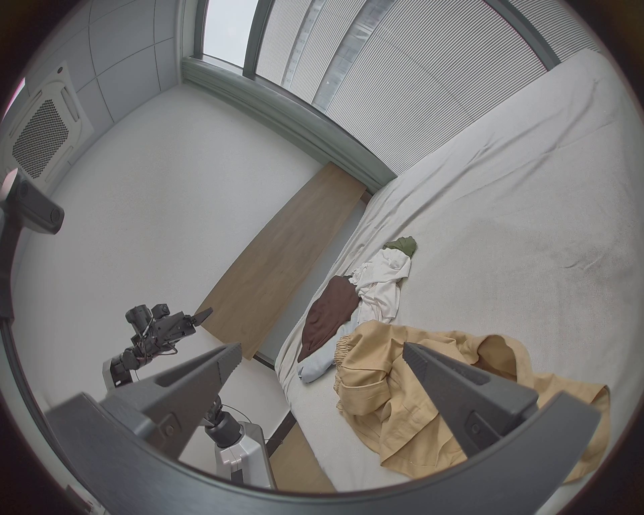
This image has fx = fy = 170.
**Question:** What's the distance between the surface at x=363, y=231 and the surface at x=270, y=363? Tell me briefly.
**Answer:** Straight line: 917 millimetres.

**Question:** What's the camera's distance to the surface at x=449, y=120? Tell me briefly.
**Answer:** Roughly 714 millimetres.

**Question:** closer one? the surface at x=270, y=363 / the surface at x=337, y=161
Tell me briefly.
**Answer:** It's the surface at x=270, y=363.

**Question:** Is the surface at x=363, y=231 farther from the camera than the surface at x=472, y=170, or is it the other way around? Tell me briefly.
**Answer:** I think the surface at x=363, y=231.

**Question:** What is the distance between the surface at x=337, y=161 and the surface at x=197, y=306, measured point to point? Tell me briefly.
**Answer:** Around 1423 millimetres.

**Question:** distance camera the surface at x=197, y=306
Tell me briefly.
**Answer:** I'd estimate 837 millimetres.

